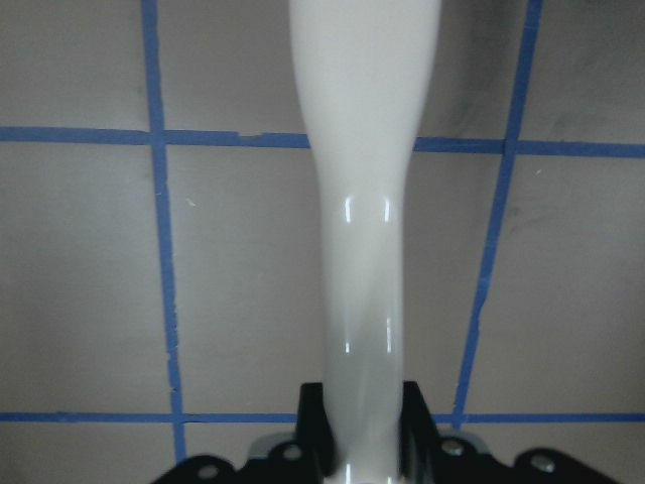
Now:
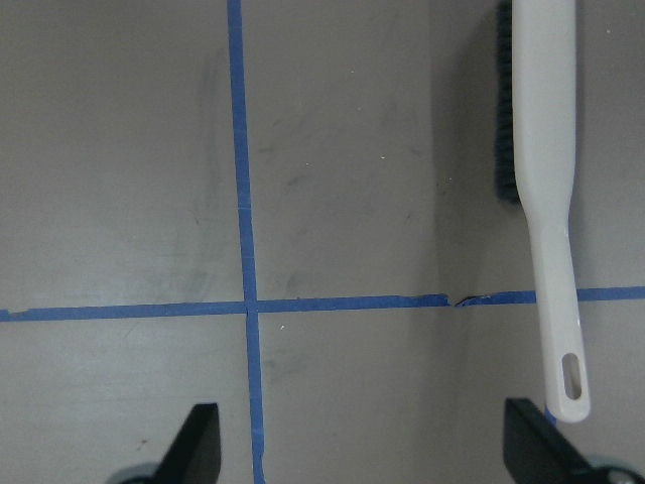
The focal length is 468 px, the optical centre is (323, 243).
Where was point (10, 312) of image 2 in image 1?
[241, 135]
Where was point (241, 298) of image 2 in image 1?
[502, 136]
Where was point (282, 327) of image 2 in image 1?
[537, 172]
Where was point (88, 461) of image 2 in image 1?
[306, 300]
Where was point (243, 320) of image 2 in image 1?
[498, 161]
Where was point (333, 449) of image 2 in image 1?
[554, 301]
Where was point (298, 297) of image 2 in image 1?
[563, 140]
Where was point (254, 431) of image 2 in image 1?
[482, 279]
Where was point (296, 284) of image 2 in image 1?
[564, 125]
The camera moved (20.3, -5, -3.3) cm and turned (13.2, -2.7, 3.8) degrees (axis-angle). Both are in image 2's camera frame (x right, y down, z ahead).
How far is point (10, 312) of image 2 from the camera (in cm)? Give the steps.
Same point in image 1: (241, 135)
Lens distortion: small
With the camera's turn undone = (241, 135) rotated by (-13.2, 2.7, -3.8) degrees = (262, 250)
Shift in x = 262 - 10 = 252 px
Pixels from centre = 262 - 323 = -61 px
Depth = (focal length × move right - pixels from centre × move ahead) / shift = (468 × 20.3 - (-61) × (-3.3)) / 252 = (9500.4 - 201.3) / 252 = 9299.1 / 252 = 36.9 cm
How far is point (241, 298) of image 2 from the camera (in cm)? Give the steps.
Same point in image 1: (502, 136)
Lens distortion: small
With the camera's turn undone = (502, 136) rotated by (-13.2, 2.7, -3.8) degrees = (518, 232)
Shift in x = 518 - 241 = 277 px
Pixels from centre = 518 - 323 = 195 px
Depth = (focal length × move right - pixels from centre × move ahead) / shift = (468 × 20.3 - 195 × (-3.3)) / 277 = (9500.4 - (-643.5)) / 277 = 10143.9 / 277 = 36.6 cm
